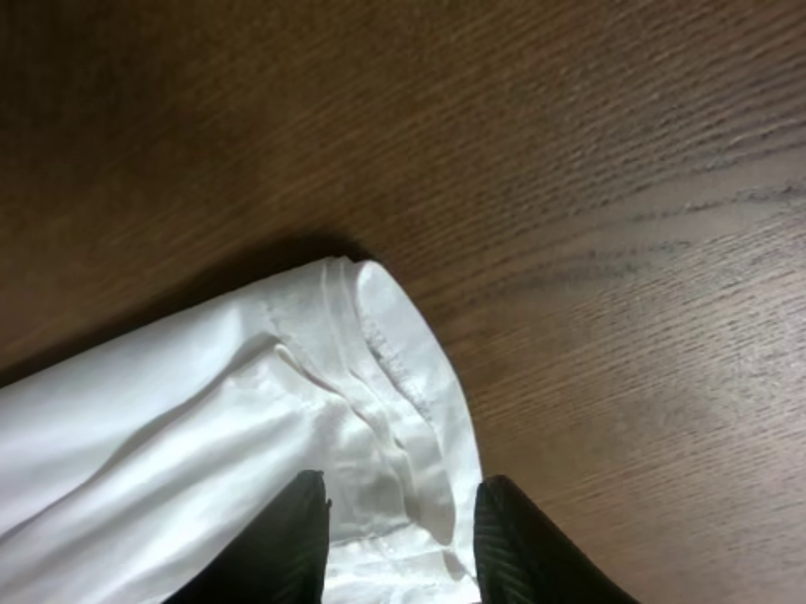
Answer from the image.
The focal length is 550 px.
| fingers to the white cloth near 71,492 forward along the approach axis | 3.0 in |
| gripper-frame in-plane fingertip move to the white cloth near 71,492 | 4.7 in left, 2.9 in down |
